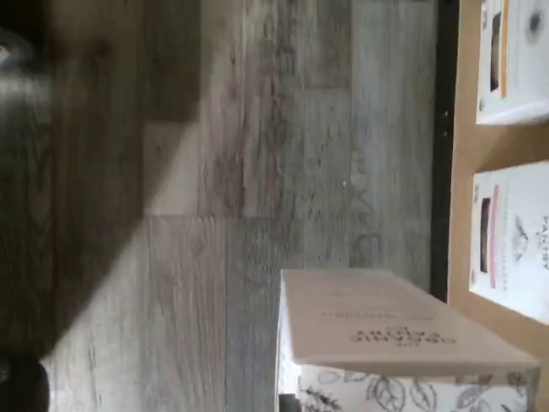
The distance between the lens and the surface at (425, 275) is 605 mm.
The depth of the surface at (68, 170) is 592 mm.
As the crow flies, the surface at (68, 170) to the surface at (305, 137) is 274 mm.
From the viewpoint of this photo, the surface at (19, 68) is 585 mm away.
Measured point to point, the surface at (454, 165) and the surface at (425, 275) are 142 mm apart.
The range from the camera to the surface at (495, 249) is 462 mm.
